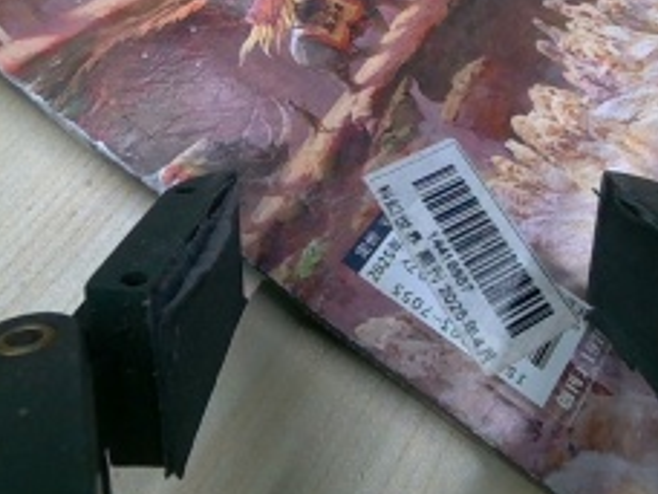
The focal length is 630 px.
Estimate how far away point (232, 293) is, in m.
0.091
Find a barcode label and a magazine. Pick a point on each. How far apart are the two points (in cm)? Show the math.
Barcode label: at (509, 310), depth: about 11.0 cm
Magazine: at (414, 27), depth: about 13.0 cm
Gap across the image: about 5.7 cm
Depth gap = 13.0 - 11.0 = 2.0 cm
Straight-line distance = sqrt(gap across the image^2 + depth gap^2) = sqrt(5.7^2 + 2.0^2) = 6.0 cm
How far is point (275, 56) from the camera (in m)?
0.126
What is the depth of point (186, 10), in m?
0.129
